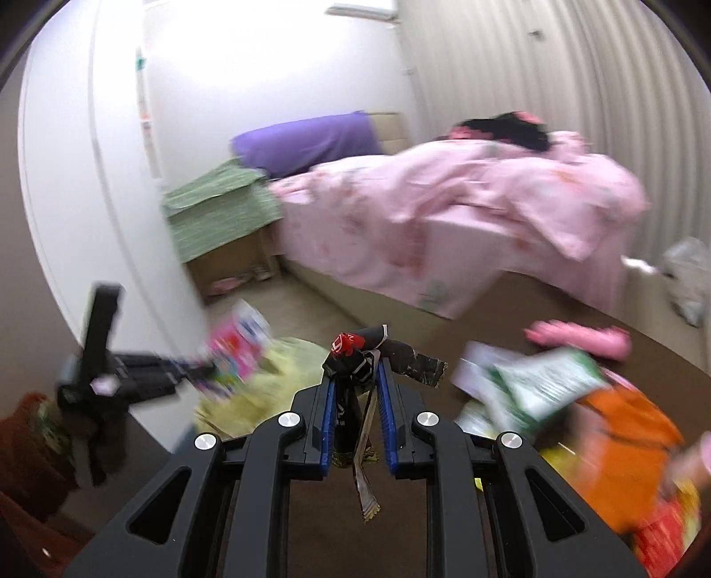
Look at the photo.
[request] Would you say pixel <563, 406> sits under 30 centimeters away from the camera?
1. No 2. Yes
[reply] 2.
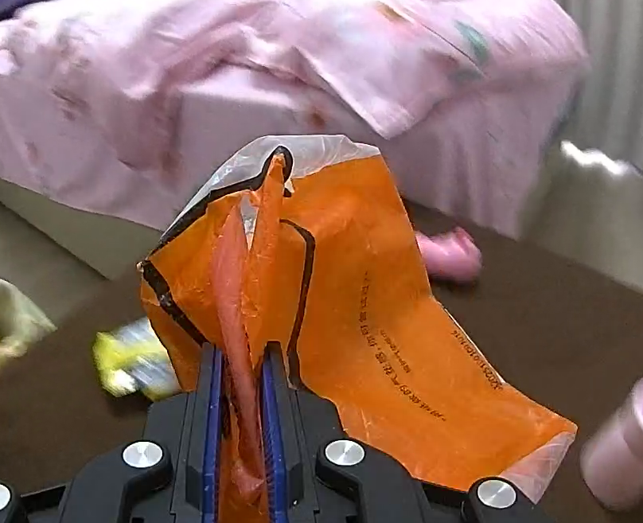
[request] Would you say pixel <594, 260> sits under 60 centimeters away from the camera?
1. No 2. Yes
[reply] 1.
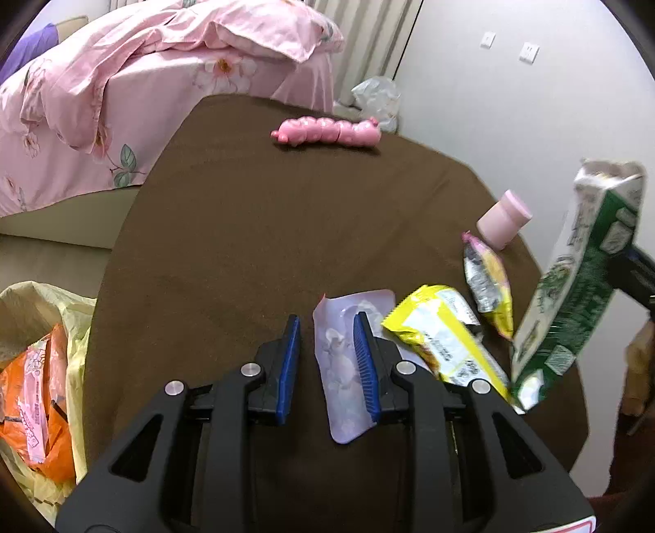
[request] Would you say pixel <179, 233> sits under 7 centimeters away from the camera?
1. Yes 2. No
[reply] 2.
